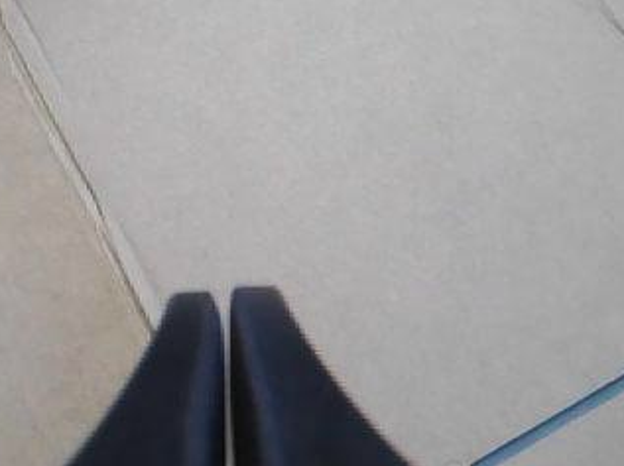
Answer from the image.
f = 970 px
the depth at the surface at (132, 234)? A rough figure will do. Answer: 0.30 m
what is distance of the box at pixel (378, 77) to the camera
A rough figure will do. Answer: 0.33 m
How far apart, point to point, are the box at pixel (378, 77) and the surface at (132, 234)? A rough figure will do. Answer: 0.10 m
